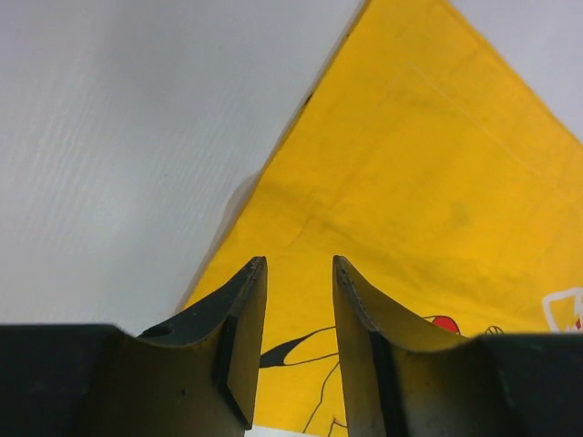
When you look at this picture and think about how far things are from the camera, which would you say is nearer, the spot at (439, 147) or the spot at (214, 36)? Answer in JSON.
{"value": "spot at (214, 36)"}
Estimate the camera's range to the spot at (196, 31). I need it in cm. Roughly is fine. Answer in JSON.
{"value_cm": 20}
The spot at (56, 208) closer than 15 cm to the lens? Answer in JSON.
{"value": false}
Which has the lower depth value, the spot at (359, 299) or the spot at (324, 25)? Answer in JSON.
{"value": "spot at (359, 299)"}
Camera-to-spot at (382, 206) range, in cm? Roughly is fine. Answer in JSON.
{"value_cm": 28}
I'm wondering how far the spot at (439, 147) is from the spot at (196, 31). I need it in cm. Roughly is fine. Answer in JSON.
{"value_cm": 19}
